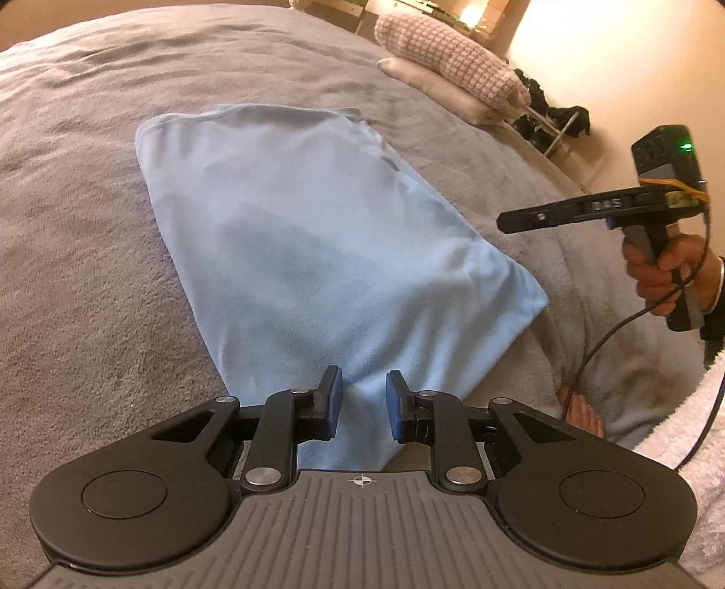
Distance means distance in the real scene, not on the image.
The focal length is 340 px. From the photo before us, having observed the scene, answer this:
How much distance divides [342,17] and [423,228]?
157.2 centimetres

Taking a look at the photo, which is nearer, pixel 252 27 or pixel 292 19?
pixel 252 27

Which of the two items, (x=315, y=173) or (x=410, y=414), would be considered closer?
(x=410, y=414)

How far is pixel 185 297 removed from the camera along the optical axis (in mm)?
159

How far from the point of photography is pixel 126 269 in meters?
0.15

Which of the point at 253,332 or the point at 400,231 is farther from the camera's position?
the point at 400,231

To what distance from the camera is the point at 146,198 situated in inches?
7.09

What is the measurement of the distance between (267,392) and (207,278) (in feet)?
0.21

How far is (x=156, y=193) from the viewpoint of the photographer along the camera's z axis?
17.2 cm

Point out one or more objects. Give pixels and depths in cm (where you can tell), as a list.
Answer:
- dark cable (602, 340)
- grey blanket (82, 235): 14.6 cm
- white fluffy sleeve (680, 435)

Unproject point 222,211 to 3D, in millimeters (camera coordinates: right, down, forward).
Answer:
(-84, -49, 180)

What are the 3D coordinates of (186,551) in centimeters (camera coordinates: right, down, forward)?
(-3.0, 4.3, 3.7)

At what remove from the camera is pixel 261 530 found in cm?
4.6

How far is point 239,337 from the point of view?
15.1 cm

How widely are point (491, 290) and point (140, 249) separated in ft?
0.77

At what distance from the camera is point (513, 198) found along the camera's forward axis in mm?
377

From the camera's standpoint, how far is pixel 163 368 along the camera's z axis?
134 mm

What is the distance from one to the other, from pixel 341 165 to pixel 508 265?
0.514 feet
